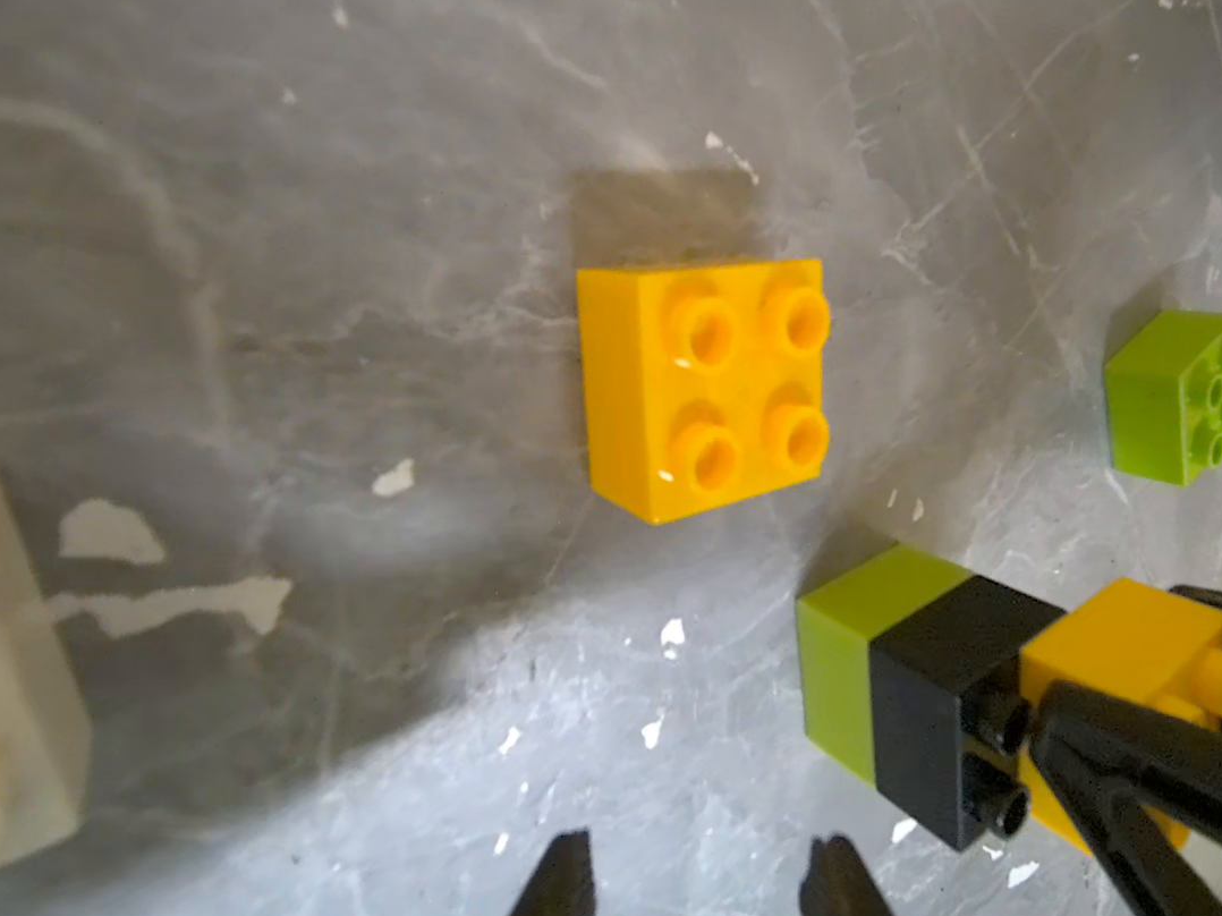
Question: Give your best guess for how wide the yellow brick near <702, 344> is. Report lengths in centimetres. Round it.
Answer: 3

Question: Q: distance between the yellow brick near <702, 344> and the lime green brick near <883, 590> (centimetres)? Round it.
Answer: 7

